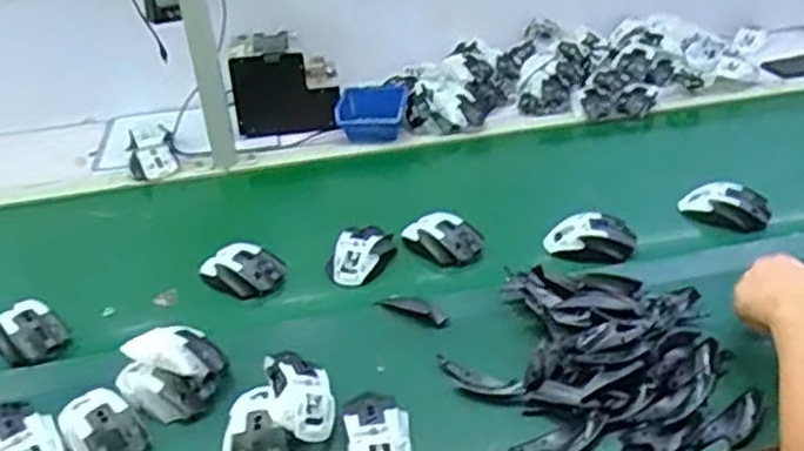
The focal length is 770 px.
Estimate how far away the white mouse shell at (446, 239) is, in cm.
105.5
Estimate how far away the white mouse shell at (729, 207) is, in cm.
109.1
